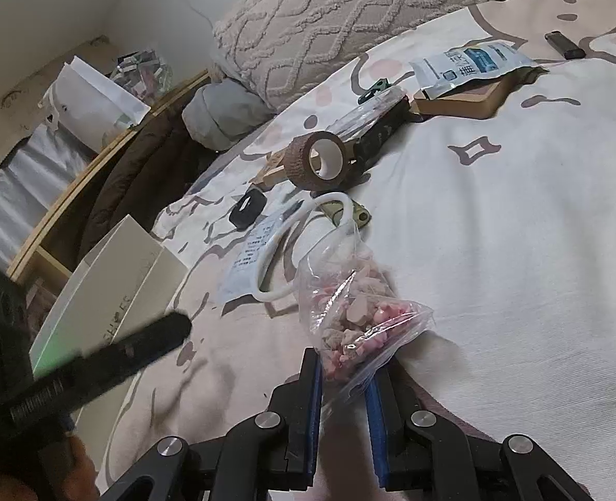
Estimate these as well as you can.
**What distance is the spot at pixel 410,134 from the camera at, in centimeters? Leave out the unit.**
21.6

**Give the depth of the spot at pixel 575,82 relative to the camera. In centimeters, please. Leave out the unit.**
12.3

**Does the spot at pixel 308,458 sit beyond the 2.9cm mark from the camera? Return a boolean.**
true

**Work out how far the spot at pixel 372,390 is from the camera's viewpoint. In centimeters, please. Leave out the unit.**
8.7

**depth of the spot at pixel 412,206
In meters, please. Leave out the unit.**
0.157

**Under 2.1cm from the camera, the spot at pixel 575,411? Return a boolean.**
false

